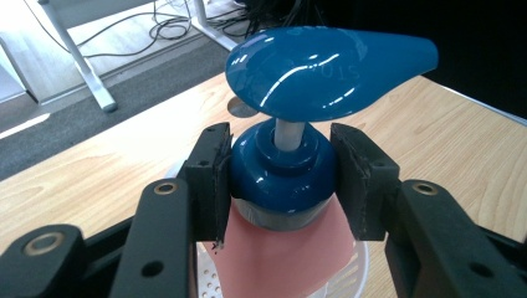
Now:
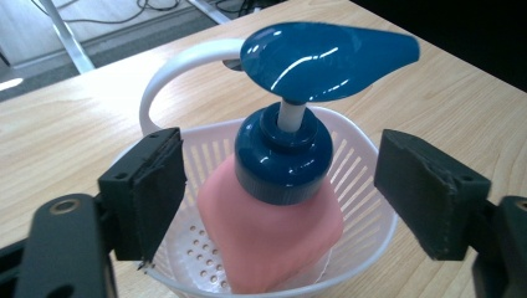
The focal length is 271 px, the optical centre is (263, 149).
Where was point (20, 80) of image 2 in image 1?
[47, 115]
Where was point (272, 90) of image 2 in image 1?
moved
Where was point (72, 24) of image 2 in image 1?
[91, 58]
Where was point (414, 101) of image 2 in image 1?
[405, 136]
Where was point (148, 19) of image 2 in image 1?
[160, 48]
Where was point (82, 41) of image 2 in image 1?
[101, 74]
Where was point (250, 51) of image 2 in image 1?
moved
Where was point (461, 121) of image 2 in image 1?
[450, 154]
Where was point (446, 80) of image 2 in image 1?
[436, 112]
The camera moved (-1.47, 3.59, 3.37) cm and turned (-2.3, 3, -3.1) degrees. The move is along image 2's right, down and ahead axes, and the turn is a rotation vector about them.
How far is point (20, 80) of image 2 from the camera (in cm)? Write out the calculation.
In image 1: (47, 115)
Lens distortion: small
With the camera's turn undone = (47, 115) rotated by (2.3, -3, 3.1) degrees = (24, 89)
Shift in y = 89 - 80 = 9 px, too small to triangulate
Estimated depth ≈ 118.7 cm
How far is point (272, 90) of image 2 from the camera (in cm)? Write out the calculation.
In image 1: it moved, so can't triangulate
Estimated depth ≈ 7.0 cm
